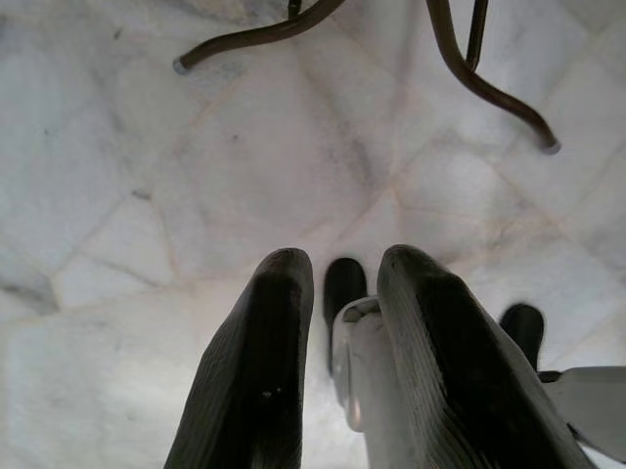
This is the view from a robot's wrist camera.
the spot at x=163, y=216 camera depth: 0.668 m
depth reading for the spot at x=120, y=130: 0.679 m
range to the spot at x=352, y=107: 0.680 m
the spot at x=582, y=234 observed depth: 0.664 m
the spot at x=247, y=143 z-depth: 0.676 m
